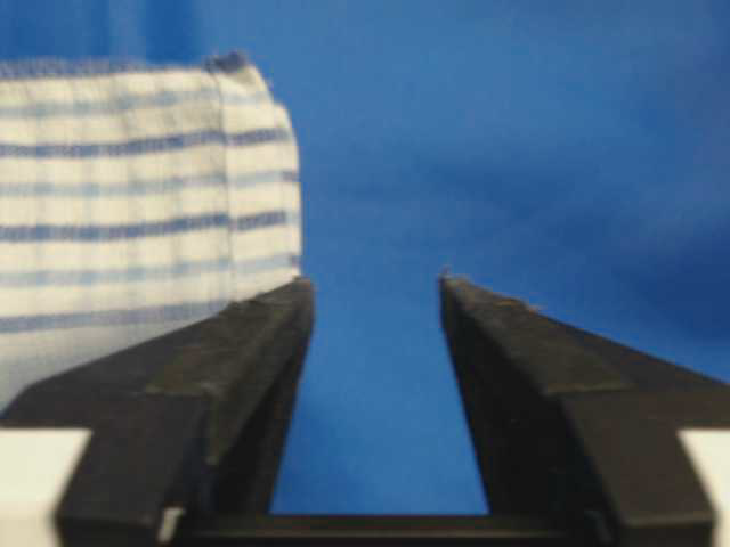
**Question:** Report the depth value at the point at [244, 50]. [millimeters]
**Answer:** 257 millimetres

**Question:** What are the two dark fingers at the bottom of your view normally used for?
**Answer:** Gripping and picking things up

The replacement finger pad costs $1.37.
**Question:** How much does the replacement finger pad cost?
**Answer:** The replacement finger pad costs $1.37.

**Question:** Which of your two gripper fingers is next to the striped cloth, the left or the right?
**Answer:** Left

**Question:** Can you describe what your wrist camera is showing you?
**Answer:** A cream cloth with blue stripes lies at the left, on top of a smooth blue surface. Two dark gripper fingers reach in from the bottom corners, with a gap of blue showing between them.

